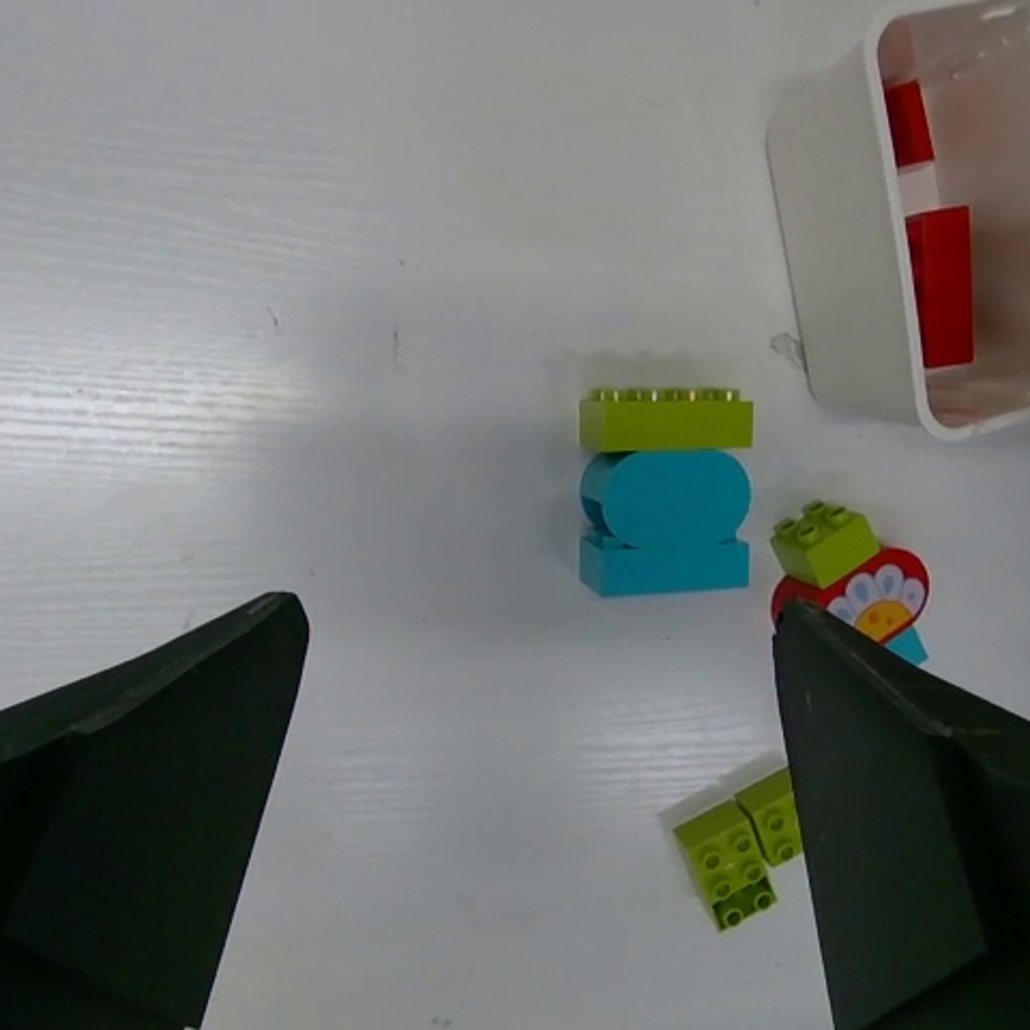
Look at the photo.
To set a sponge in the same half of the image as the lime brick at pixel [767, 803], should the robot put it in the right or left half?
right
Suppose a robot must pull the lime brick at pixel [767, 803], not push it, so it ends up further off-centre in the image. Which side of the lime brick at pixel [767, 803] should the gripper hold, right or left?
right
